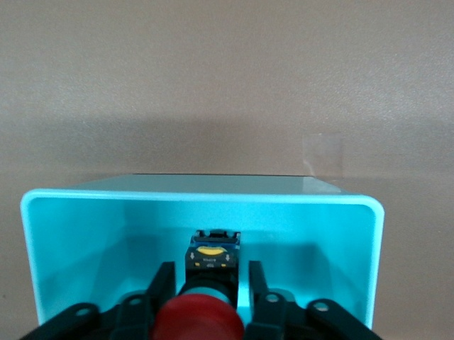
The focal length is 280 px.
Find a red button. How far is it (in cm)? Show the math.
Position in the image: (198, 320)
Endpoints: (156, 316), (238, 316)
Size in the image = 238 − 156 = 82 px
True size ≈ 3.4 cm
Depth = focal length × true size ÷ size in the image = 280 × 3.4 ÷ 82 = 11.6 cm
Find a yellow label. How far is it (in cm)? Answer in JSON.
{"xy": [208, 251], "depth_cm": 14.9}
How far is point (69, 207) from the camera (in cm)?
13.7
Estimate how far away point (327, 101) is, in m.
0.17
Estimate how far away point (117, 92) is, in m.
0.18
